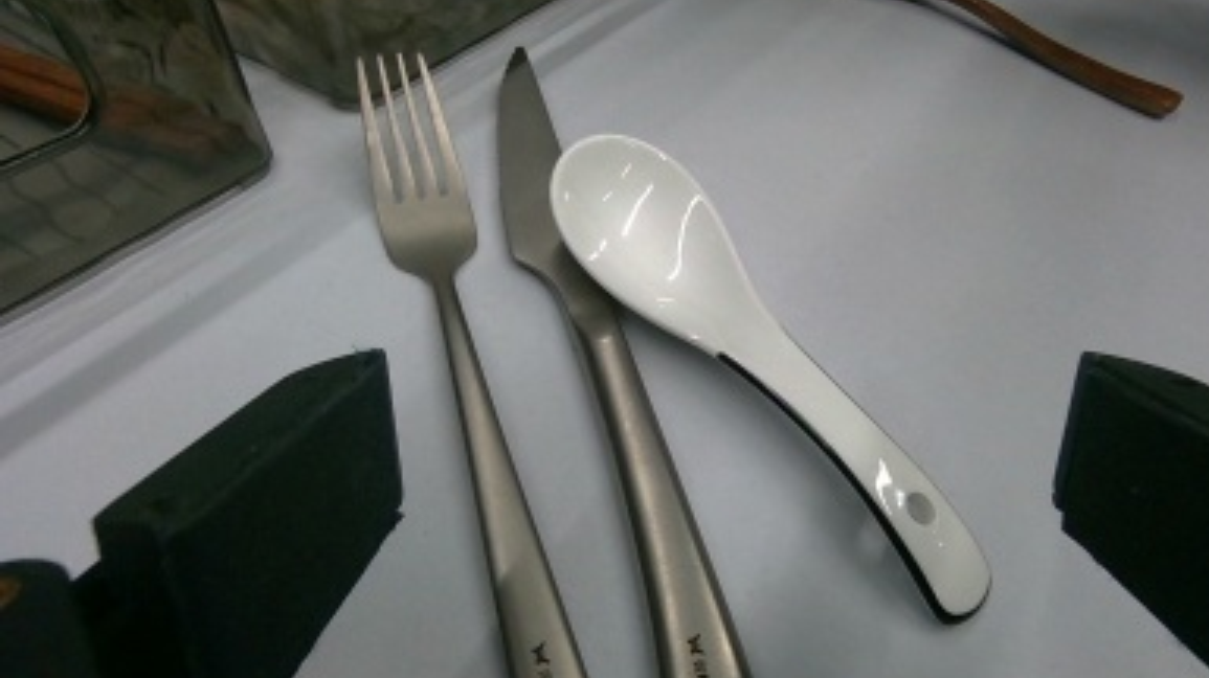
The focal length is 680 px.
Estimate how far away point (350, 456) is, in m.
0.07
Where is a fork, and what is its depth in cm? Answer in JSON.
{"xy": [428, 227], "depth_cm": 17.7}
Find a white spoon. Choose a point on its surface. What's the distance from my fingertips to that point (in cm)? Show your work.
Where the fingertips would meet: pixel (723, 374), depth ≈ 11.4 cm
White spoon: pixel (635, 215), depth ≈ 16.8 cm
Forward = object depth - fingertip depth = 16.8 - 11.4 = 5.4 cm
Right of the fingertips ≈ -1.7 cm
Down from the fingertips ≈ -3.6 cm
Distance = √(forward² + right² + down²) = √(5.4² + (-1.7)² + (-3.6)²) = 6.7 cm
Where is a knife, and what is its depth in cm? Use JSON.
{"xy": [704, 670], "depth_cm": 11.4}
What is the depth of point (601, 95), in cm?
23.0
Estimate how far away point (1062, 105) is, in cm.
26.0
